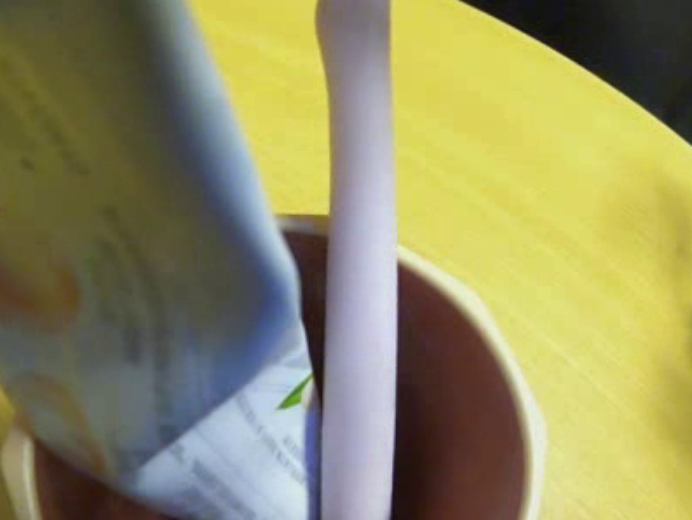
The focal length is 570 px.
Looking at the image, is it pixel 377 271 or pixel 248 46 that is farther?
pixel 248 46

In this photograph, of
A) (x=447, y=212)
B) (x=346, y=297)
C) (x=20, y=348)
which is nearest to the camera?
(x=20, y=348)

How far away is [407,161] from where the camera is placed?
1.038 feet

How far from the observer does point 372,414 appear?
0.252ft

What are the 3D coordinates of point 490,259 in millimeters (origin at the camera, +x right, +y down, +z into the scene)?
(77, -3, 292)

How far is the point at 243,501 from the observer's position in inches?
2.67

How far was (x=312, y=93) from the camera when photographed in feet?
1.084

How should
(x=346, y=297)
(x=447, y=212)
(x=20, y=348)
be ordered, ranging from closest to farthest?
(x=20, y=348), (x=346, y=297), (x=447, y=212)

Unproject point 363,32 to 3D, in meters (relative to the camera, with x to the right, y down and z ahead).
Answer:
(0.006, -0.043, 0.087)

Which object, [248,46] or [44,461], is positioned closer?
[44,461]

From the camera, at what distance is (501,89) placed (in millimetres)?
419

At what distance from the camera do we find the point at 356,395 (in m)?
0.077

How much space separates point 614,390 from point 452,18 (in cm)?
40.1

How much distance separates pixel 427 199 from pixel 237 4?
0.231m

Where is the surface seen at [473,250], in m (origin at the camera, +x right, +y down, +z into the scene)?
(0.067, -0.008, 0.291)

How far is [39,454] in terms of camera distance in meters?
0.061

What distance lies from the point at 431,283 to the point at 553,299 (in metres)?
0.223

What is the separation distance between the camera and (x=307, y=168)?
286mm

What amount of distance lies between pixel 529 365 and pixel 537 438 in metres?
0.189

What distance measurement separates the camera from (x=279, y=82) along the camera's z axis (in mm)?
328

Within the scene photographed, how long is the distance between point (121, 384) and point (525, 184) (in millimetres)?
328

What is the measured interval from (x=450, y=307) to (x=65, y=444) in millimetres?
65
